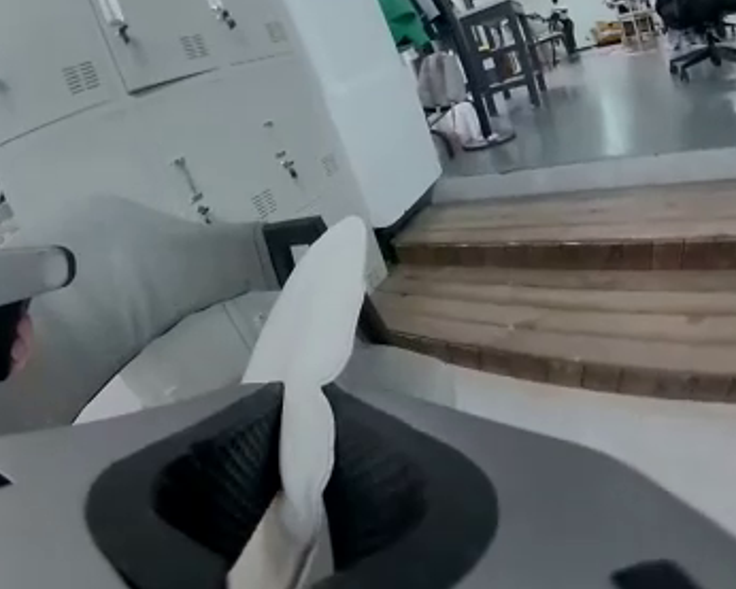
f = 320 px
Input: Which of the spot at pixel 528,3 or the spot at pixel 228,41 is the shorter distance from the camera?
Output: the spot at pixel 228,41
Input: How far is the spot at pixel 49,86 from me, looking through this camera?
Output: approx. 13.8 inches
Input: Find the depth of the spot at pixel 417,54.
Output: approx. 84.8 inches
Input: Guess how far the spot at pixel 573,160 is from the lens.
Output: approx. 43.0 inches
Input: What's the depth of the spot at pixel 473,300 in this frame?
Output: approx. 39.9 inches
